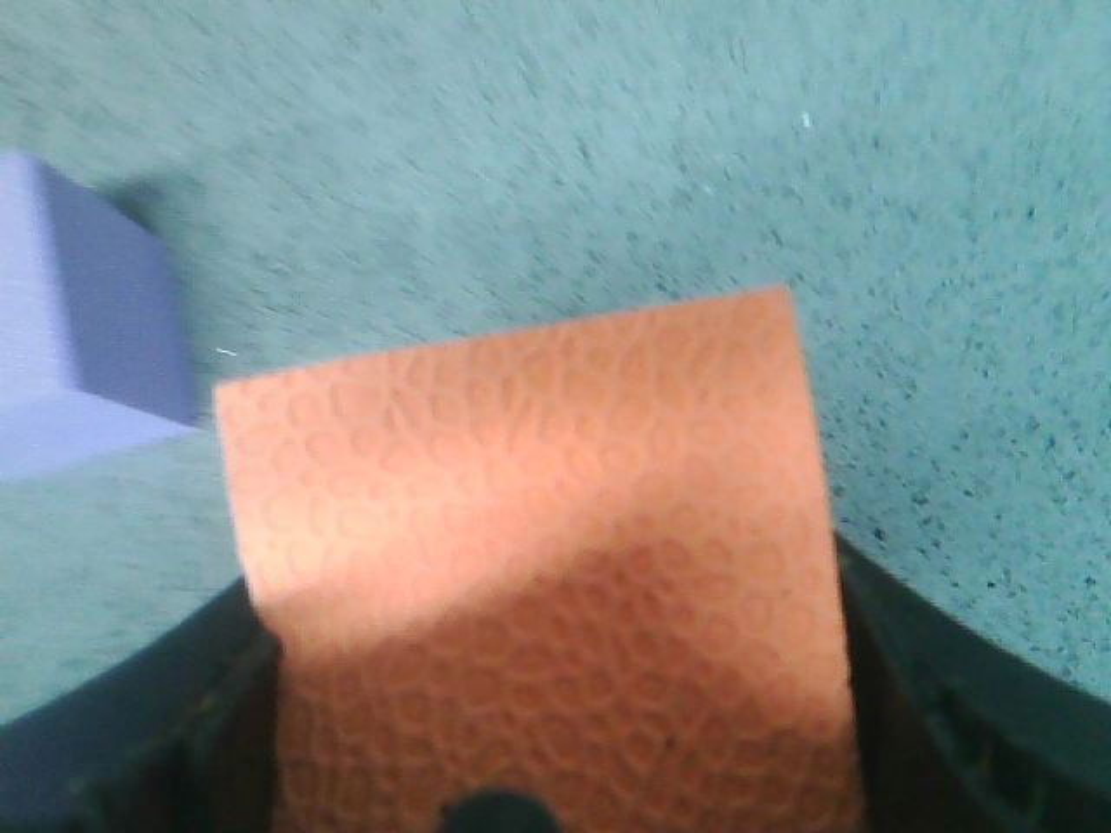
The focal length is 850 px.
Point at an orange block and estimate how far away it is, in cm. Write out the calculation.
Pixel: (539, 550)
Opposite edges: (279, 634), (834, 555)
Span in pixels = √((834 − 279)² + (634 − 555)²) = 561 px
Actual span ≈ 5.7 cm
Distance = focal length × actual span / span in pixels = 850 × 5.7 / 561 = 8.6 cm
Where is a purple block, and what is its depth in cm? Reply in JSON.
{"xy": [94, 354], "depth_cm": 20.0}
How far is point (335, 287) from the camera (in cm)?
25.1
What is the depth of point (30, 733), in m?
0.067
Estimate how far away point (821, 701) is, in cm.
8.7
